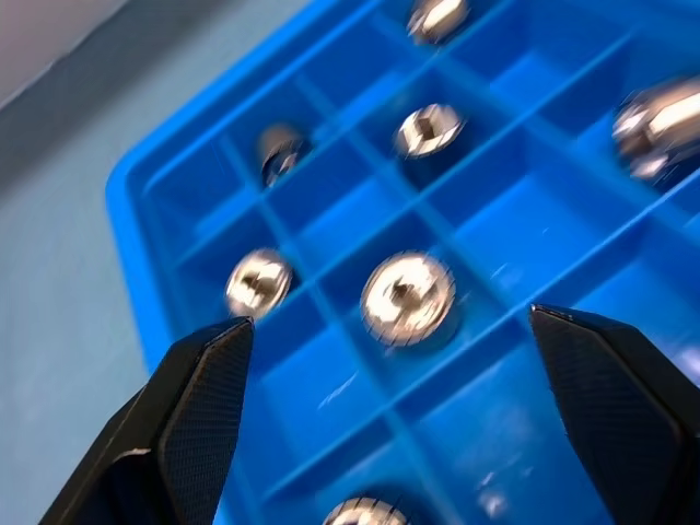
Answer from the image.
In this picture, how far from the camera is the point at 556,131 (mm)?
170
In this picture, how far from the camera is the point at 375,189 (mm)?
219
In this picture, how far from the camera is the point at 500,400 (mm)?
157
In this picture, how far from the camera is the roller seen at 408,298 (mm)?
162
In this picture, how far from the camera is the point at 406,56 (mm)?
220
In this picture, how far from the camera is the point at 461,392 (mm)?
162
